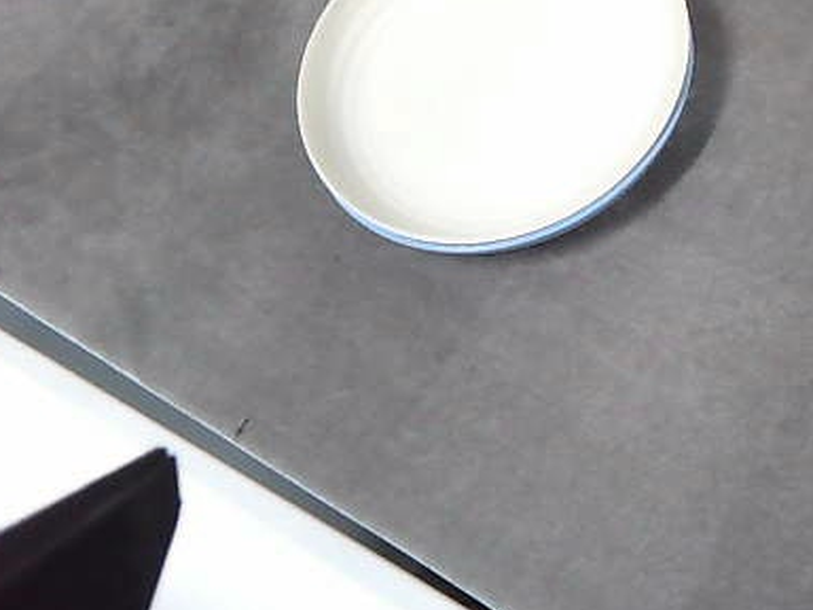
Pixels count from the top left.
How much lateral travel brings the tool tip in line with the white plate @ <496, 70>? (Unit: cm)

left 1.7 cm

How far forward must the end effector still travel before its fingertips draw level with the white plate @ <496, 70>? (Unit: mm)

397 mm

